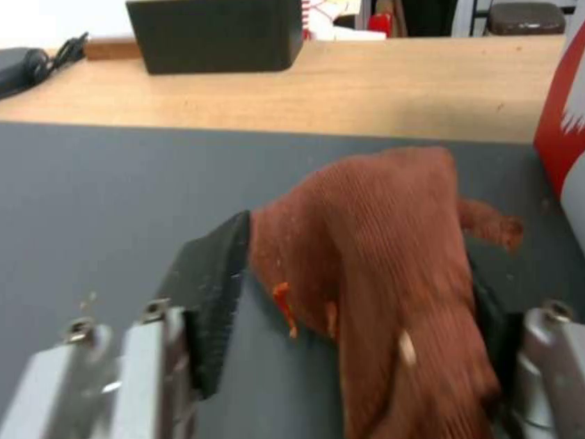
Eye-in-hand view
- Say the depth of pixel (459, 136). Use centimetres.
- 31.9cm
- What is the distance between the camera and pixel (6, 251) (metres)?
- 0.281m
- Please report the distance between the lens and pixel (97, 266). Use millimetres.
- 255mm
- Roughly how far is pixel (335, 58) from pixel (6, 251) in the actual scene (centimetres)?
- 41.7cm
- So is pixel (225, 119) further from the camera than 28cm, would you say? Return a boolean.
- True
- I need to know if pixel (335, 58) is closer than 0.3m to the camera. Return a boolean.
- False
